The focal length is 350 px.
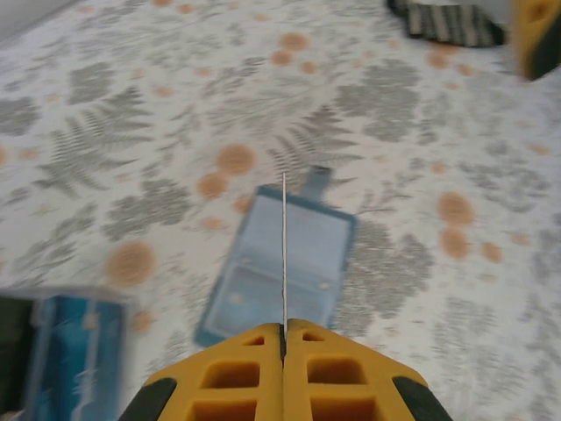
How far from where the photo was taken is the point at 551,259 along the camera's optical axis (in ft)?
1.124

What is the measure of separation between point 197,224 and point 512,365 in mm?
302

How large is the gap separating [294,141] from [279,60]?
5.34 inches

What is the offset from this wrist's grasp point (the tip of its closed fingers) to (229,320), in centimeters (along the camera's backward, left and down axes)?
(-18.8, 4.1, 5.5)

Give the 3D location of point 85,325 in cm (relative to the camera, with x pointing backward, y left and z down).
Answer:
(-24.5, 13.7, 8.2)

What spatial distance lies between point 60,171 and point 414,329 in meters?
0.367

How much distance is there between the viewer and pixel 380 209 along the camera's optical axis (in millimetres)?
354

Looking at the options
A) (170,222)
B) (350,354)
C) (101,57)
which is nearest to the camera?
(350,354)

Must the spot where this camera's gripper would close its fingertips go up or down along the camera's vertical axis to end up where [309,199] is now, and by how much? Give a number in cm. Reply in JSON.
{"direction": "up", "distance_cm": 4.6}

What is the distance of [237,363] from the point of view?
0.233 ft

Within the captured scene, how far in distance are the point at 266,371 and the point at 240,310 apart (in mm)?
227

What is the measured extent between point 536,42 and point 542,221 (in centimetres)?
32.7

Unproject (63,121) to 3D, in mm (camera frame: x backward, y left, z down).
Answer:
(-373, 233, -97)

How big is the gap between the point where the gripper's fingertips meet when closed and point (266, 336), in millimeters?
13

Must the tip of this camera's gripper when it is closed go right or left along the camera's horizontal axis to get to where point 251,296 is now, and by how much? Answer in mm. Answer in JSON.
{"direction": "left", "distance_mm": 24}

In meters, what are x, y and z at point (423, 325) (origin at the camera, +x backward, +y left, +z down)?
(-0.300, -0.129, 0.101)

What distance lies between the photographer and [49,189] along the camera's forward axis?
0.332 meters

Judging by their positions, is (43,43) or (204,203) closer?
(204,203)

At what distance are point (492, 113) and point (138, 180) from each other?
1.428 feet

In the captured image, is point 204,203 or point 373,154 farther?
point 373,154

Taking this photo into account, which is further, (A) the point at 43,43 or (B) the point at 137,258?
(A) the point at 43,43

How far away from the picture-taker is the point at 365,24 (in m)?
0.506

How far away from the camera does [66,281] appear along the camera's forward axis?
0.291 metres

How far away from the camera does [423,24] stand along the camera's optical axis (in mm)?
499

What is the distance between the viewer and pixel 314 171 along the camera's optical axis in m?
0.369

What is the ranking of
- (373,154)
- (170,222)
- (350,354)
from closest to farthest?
(350,354) → (170,222) → (373,154)

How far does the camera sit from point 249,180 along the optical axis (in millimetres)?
357
